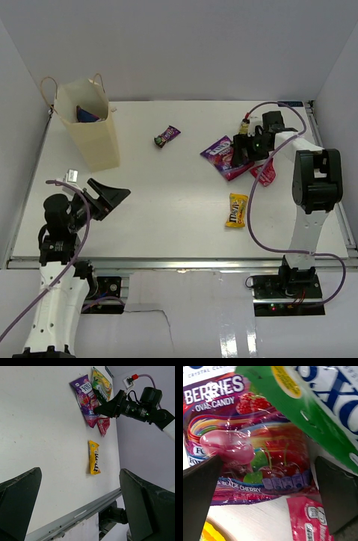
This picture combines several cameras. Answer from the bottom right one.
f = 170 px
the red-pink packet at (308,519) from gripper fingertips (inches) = 3
